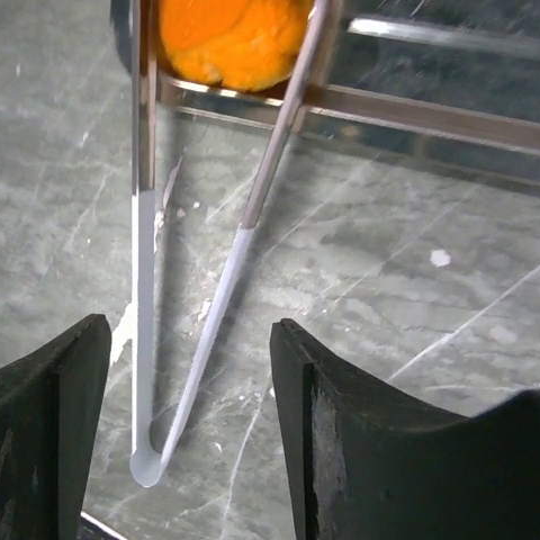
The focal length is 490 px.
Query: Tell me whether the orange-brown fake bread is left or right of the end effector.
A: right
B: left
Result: A
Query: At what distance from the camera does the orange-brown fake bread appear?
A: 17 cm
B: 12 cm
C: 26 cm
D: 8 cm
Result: A
